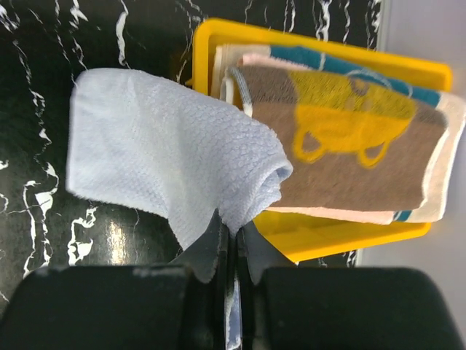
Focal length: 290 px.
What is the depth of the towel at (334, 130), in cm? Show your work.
Actual size ≈ 13.2 cm
Edges: (329, 208), (339, 75)
Apparent size = √((339 − 329)² + (208 − 75)²) = 133 px
Distance from the camera = focal length × actual size / apparent size = 290 × 13.2 / 133 = 28.8 cm
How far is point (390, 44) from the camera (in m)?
0.448
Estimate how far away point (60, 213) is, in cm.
27.9
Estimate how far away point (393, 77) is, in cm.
33.4
